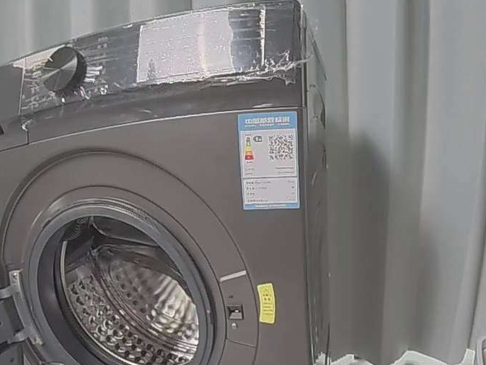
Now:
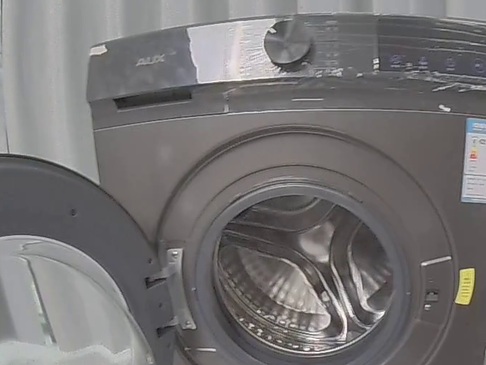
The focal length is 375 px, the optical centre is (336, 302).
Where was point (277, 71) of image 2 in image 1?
[56, 97]
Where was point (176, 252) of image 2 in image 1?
[15, 274]
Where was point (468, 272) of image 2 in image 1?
[266, 287]
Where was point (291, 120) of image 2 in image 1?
[77, 144]
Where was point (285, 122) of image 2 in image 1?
[73, 147]
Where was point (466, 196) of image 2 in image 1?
[248, 203]
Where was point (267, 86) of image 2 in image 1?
[52, 113]
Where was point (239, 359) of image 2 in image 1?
out of view
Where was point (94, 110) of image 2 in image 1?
out of view
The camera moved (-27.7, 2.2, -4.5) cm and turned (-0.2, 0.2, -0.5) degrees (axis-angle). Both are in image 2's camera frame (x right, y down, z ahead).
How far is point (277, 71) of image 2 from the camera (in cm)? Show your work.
Match in image 1: (56, 97)
Lens distortion: too large to triangulate
Estimated depth ≈ 41.4 cm
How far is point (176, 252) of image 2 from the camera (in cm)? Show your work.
Match in image 1: (15, 274)
Lens distortion: too large to triangulate
Estimated depth ≈ 53.4 cm
